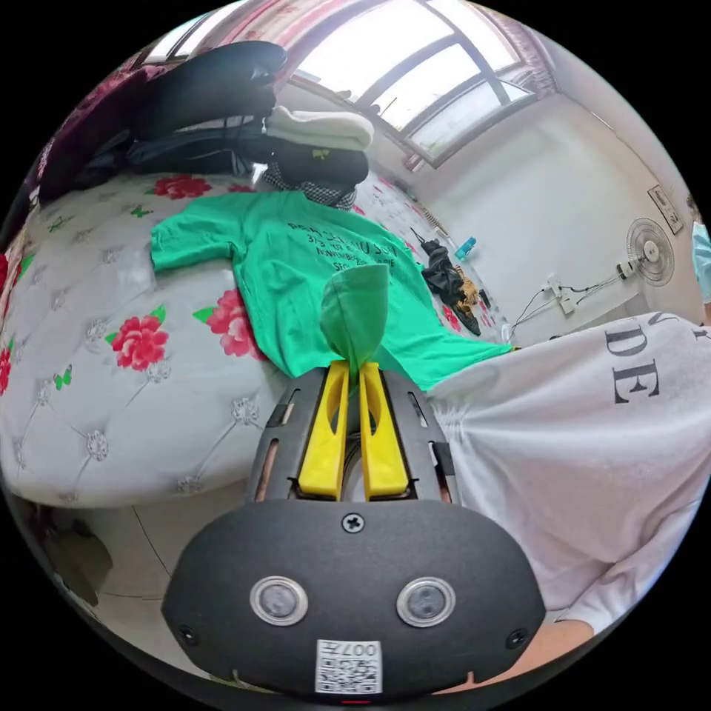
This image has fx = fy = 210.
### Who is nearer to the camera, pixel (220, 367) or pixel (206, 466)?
Looks like pixel (206, 466).

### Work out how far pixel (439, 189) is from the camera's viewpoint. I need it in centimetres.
About 172.7 centimetres.

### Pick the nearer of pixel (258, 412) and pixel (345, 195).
Going with pixel (258, 412).

